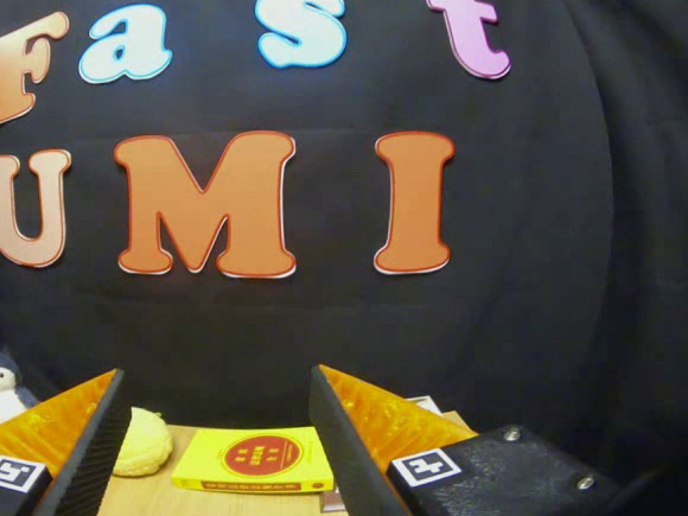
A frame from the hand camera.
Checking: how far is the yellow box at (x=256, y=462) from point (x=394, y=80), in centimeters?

83 cm

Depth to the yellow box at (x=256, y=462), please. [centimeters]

56 cm

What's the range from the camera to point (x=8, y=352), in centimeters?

77 cm

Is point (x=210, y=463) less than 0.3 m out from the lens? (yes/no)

no

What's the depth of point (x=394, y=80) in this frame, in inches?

28 in

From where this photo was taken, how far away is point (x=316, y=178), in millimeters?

721 mm

